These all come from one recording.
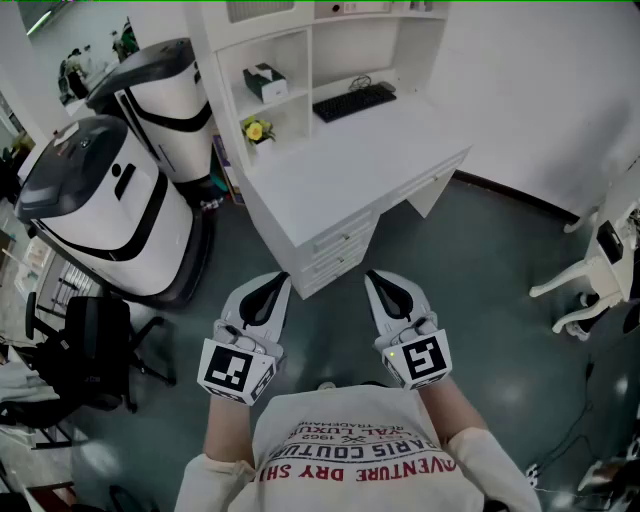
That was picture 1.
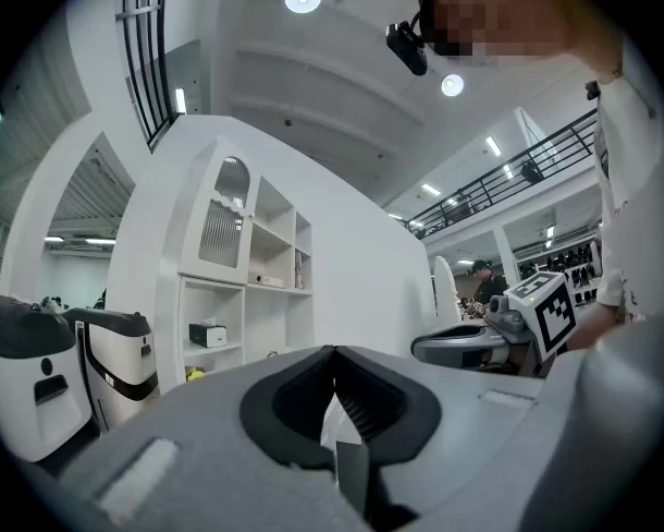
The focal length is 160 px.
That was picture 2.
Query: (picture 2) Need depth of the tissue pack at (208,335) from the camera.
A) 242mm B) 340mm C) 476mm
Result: C
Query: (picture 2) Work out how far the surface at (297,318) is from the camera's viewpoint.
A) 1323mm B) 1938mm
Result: A
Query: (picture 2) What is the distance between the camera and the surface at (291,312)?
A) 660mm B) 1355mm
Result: B
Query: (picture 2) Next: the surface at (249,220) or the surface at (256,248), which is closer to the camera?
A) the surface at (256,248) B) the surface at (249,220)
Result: B
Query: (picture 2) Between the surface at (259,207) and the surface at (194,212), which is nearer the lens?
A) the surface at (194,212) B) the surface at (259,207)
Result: A
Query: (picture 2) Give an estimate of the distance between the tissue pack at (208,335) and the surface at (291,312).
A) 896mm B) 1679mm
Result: A
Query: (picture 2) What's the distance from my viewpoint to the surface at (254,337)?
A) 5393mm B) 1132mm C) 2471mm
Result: B
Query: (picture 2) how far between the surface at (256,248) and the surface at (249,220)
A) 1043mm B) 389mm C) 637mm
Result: B
